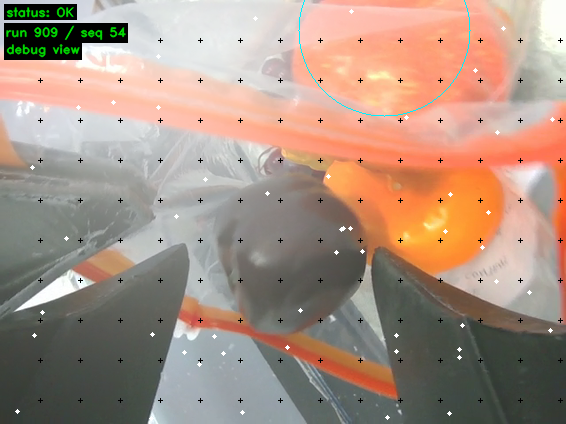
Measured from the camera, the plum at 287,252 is 12.6 centimetres away.
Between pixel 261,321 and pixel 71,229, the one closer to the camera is pixel 71,229.
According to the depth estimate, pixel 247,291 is 13.1 centimetres from the camera.
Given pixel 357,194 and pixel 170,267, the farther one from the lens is pixel 357,194.
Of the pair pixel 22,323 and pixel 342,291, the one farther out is pixel 342,291.
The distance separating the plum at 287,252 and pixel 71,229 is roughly 6.8 centimetres.
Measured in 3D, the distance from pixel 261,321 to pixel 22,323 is 8.1 centimetres.
